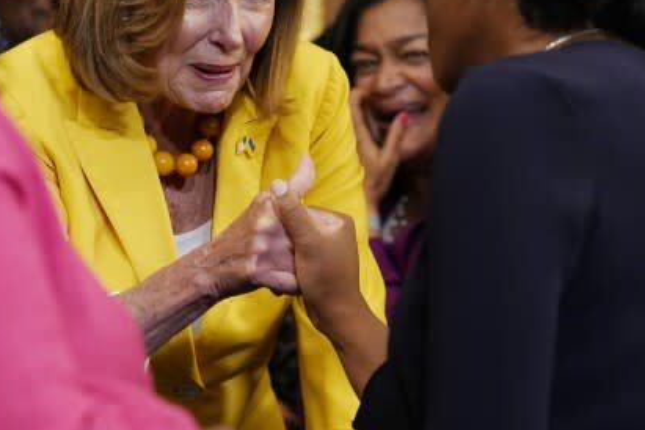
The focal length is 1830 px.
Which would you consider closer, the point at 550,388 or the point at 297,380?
the point at 550,388

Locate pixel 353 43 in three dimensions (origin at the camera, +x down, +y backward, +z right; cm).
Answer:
(-40, -425, 7)

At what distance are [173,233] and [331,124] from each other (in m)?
0.34

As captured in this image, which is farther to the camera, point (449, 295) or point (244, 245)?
point (244, 245)

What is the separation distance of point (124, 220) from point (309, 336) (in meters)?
0.37

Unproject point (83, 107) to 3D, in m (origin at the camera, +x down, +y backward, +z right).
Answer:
(-0.17, -2.87, -0.37)

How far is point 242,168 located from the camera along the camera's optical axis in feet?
9.66

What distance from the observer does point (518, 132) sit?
67.2 inches

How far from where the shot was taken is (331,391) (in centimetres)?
289

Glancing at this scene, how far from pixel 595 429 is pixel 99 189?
4.13 ft

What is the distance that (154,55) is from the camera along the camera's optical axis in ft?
9.45

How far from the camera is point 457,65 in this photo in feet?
6.56

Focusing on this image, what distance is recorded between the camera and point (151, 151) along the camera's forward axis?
2915mm

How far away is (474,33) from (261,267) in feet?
2.09

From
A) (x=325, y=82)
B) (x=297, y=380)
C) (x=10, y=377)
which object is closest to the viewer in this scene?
(x=10, y=377)

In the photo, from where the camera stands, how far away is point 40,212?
1.27 metres

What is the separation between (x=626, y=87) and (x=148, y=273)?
46.1 inches

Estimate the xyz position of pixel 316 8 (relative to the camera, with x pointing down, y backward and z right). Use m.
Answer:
(-0.57, -5.09, -0.02)

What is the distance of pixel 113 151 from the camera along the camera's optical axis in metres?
2.86

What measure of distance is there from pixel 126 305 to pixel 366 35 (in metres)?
1.73

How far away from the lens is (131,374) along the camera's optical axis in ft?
4.42

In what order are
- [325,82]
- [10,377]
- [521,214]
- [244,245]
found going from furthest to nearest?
[325,82] > [244,245] > [521,214] > [10,377]

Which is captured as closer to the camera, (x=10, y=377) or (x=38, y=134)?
(x=10, y=377)
